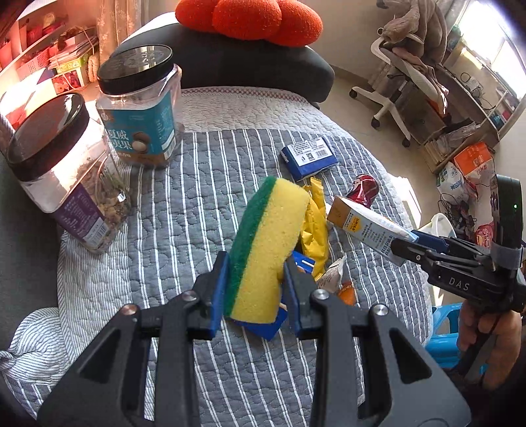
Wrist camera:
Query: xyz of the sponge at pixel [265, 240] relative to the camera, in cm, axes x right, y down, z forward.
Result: (0.6, 1.9, 10.9)
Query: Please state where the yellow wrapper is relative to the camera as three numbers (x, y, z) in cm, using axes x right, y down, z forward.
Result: (7.6, 3.9, 24.1)
